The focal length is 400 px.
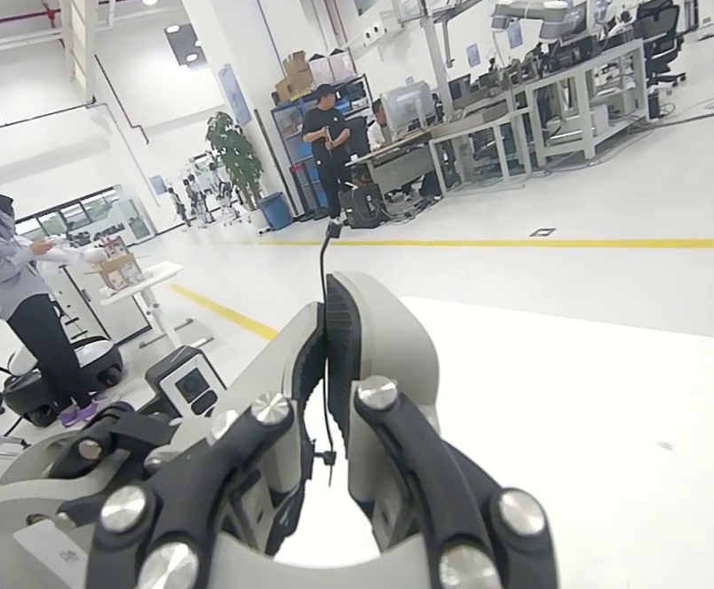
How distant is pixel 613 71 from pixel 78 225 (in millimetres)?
7092

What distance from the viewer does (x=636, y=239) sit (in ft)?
7.361

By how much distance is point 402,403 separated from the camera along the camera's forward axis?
8.8cm

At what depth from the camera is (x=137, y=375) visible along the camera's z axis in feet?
8.860

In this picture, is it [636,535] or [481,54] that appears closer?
[636,535]

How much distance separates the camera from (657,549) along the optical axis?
0.310 metres

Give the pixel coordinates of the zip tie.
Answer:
(323,252)

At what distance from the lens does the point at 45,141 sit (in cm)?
566.9

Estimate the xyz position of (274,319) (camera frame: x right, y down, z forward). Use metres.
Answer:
(-0.605, 0.177, 2.807)

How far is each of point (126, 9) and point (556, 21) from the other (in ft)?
20.143

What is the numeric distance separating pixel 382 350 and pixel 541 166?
4.312m

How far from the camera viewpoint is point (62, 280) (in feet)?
9.425

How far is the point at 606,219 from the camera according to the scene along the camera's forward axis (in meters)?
2.575

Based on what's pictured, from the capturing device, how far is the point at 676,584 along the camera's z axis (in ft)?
0.944

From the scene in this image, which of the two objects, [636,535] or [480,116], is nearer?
[636,535]

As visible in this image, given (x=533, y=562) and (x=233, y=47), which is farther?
(x=233, y=47)

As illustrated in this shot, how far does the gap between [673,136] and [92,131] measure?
7.377 meters

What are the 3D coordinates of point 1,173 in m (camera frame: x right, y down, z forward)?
(-5.187, -1.753, 5.361)
